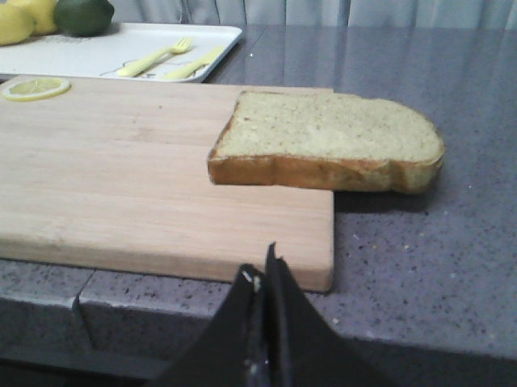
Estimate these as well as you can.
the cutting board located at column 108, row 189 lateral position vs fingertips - left 9.2 centimeters
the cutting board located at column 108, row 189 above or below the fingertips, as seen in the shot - above
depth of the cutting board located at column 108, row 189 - 23.9 centimeters
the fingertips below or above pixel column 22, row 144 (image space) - below
